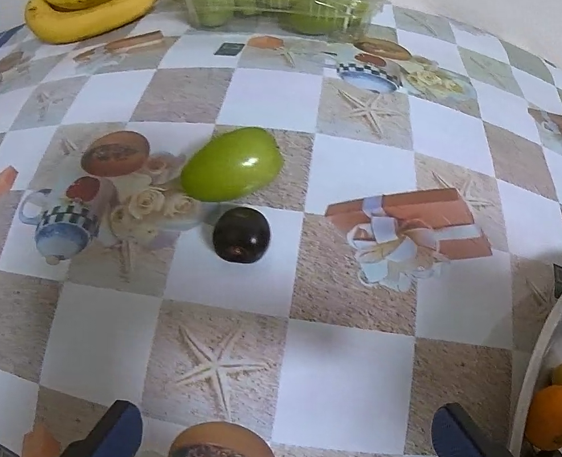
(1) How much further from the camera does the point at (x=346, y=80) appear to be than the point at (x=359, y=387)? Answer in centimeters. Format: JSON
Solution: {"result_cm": 9.9}
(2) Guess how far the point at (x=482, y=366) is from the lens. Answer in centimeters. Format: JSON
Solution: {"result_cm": 15.7}
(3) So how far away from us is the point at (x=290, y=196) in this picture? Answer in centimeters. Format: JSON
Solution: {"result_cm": 20.1}
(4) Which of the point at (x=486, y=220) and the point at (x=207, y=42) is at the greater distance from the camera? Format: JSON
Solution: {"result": "point at (x=207, y=42)"}
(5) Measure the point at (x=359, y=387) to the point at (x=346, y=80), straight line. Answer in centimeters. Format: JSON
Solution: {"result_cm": 21.6}
